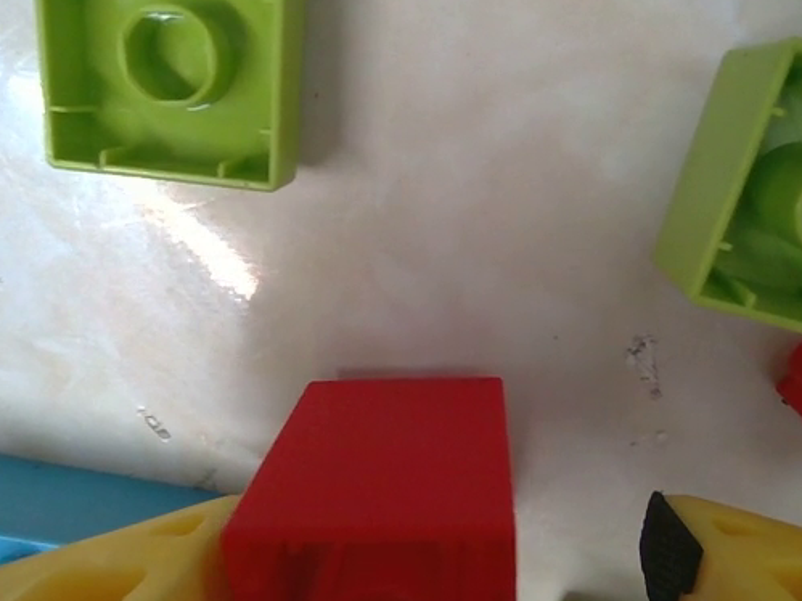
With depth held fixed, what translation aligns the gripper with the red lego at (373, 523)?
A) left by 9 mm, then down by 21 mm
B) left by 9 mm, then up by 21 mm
B
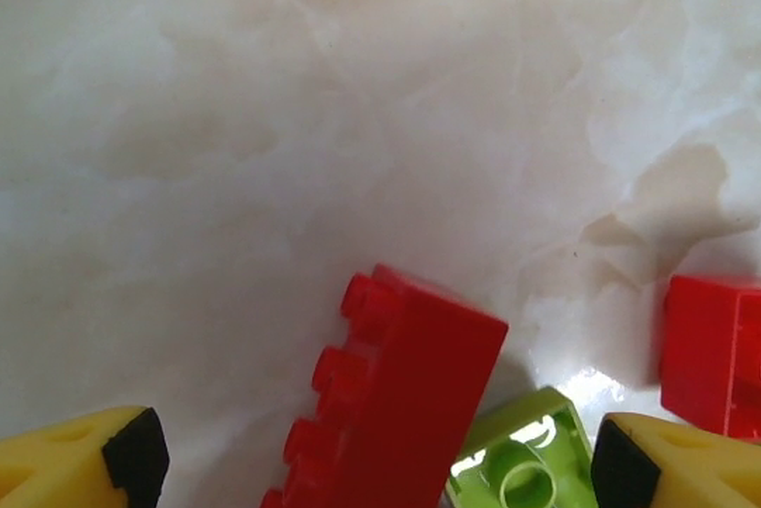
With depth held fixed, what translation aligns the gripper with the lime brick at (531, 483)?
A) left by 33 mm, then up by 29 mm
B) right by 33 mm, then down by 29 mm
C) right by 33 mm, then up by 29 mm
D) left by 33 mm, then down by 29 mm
B
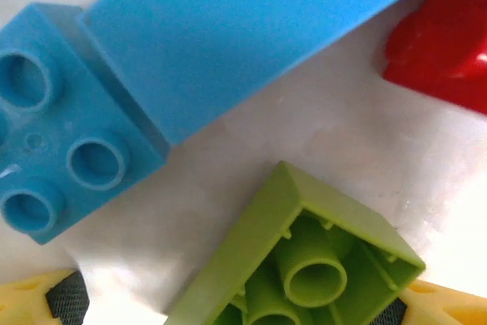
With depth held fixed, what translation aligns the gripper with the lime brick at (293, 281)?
right by 16 mm, then up by 16 mm
